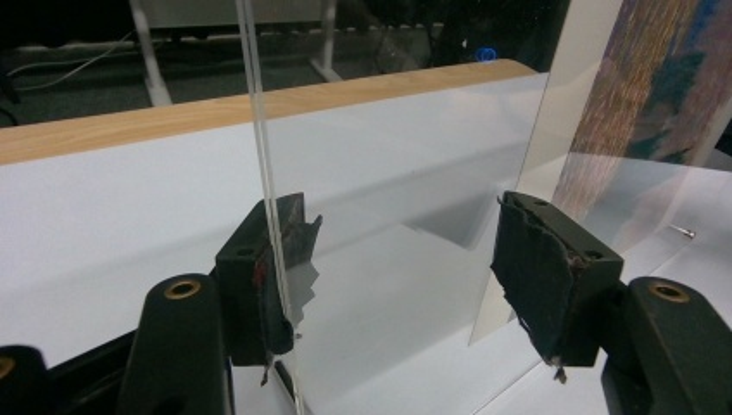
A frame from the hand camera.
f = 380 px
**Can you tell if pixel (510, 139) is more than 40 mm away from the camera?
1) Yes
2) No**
1

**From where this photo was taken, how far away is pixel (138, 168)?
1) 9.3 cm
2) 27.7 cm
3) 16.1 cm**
2

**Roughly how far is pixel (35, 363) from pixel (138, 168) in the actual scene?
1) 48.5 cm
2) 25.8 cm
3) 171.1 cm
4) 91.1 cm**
2

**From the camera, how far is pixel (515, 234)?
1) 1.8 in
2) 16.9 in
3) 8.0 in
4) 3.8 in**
4

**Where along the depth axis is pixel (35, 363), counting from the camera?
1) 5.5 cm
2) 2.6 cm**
1

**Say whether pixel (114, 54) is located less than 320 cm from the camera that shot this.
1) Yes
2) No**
1

